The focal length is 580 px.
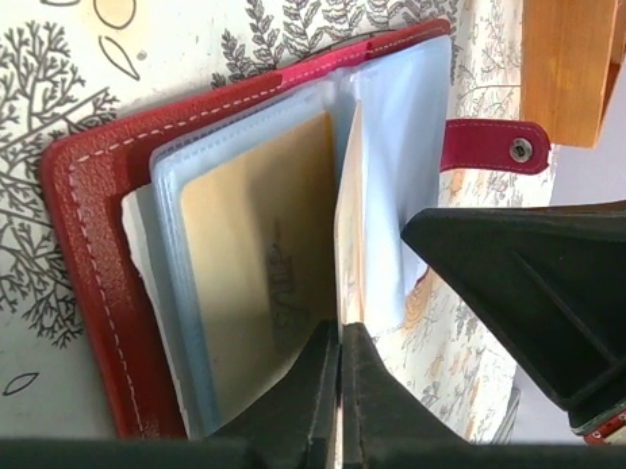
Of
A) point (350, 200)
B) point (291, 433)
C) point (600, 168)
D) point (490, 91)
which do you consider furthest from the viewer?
point (600, 168)

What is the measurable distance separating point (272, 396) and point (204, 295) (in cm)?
3.4

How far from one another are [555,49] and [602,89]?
0.119 feet

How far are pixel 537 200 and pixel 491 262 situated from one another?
345 mm

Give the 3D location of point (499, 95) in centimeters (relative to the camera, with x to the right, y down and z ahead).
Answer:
(10.2, -7.6, 31.3)

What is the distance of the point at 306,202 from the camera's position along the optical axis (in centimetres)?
14.8

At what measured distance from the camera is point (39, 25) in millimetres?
84

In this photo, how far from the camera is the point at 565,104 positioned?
13.57 inches

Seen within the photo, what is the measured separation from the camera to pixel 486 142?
0.217 meters

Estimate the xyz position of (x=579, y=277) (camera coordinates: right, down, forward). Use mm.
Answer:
(84, 14, 177)

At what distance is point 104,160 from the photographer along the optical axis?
95mm

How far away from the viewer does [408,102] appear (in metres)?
0.180

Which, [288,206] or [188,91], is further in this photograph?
[288,206]

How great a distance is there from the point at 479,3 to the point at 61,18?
0.680 feet

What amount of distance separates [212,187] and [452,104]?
160mm

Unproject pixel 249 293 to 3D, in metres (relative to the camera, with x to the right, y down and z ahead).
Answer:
(-0.014, 0.014, 0.133)

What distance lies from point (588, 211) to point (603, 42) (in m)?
0.163

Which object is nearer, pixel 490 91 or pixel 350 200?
pixel 350 200

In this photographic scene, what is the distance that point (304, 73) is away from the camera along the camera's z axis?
139 millimetres

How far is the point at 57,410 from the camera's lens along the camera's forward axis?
9.9 cm

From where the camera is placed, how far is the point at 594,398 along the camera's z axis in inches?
6.98

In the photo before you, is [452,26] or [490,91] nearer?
[452,26]

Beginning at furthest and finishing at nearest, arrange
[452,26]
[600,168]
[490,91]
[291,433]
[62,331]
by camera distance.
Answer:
1. [600,168]
2. [490,91]
3. [452,26]
4. [62,331]
5. [291,433]
